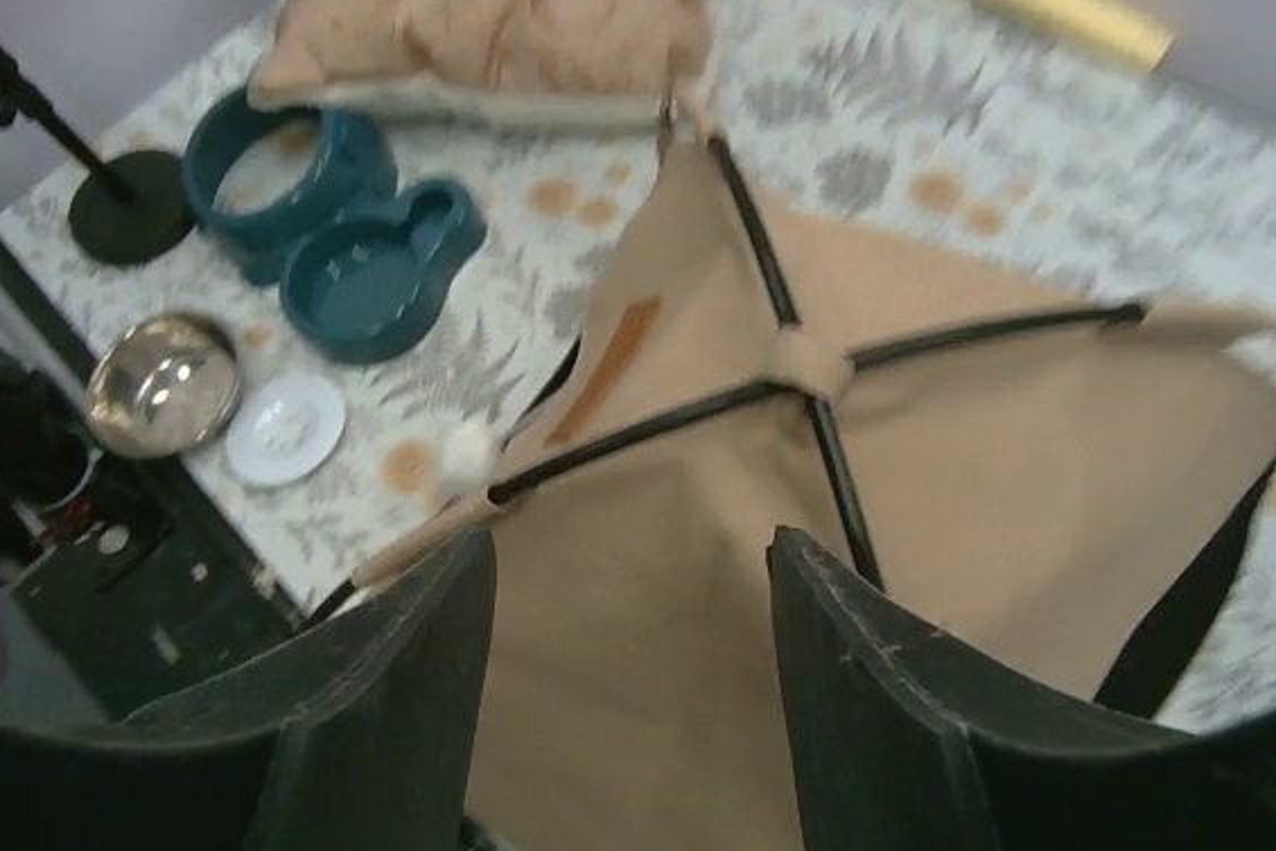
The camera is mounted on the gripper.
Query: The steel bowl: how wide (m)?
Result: 0.109
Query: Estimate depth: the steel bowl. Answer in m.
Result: 0.670
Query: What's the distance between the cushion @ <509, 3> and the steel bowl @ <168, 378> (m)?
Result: 0.380
